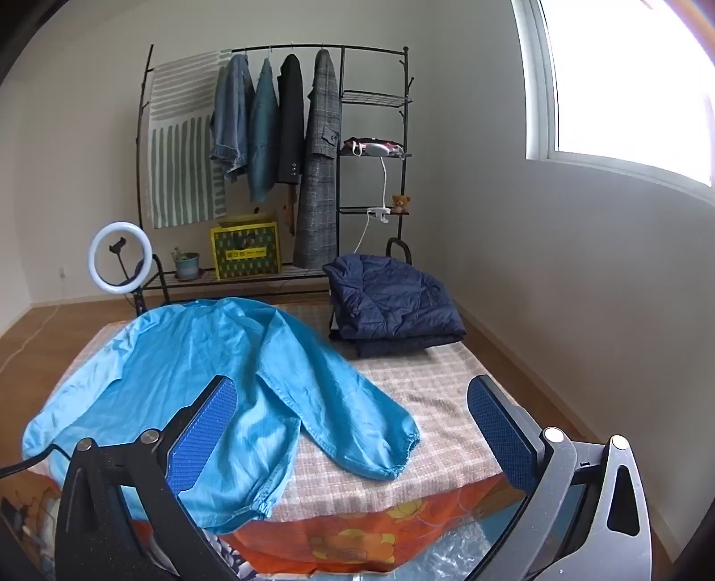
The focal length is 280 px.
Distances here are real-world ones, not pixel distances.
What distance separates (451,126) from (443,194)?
1.434 ft

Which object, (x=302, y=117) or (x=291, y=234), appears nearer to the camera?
(x=302, y=117)

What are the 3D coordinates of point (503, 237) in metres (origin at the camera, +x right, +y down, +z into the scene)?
(0.688, -0.270, 1.107)

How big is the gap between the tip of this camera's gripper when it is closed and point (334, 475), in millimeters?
324

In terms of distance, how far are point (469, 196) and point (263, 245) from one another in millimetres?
1078

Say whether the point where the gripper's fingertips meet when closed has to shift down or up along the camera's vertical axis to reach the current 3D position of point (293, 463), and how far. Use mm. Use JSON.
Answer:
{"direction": "down", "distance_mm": 200}

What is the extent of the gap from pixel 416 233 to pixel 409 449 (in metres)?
1.65

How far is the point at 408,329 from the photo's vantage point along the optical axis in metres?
0.59

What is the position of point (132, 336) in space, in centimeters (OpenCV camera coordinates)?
(-63.9, 11.5, 60.9)

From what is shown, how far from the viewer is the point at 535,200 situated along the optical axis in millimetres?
878

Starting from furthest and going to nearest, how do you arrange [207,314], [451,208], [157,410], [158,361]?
1. [451,208]
2. [207,314]
3. [158,361]
4. [157,410]

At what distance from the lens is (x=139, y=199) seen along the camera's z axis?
104.7 centimetres

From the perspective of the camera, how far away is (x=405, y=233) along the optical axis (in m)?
1.84

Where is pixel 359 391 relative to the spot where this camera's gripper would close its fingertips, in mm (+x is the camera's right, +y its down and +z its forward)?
(13, 145, 382)

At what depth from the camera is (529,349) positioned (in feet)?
3.21

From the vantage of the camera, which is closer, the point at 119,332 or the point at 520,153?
the point at 119,332

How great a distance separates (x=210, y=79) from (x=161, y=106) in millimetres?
280

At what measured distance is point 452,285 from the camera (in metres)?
1.57

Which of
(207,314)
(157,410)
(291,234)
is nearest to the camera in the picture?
(157,410)

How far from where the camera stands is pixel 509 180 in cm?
99.9

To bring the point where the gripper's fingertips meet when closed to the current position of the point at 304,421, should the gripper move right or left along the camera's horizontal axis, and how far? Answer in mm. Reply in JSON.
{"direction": "left", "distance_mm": 82}

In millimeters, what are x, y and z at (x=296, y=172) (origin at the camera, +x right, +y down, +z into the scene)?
(-216, -485, 986)

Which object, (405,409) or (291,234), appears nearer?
(405,409)

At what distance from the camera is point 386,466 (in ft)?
1.18

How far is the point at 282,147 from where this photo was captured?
0.92 meters

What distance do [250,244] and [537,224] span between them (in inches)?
49.17

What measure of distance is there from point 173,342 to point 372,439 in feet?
1.89
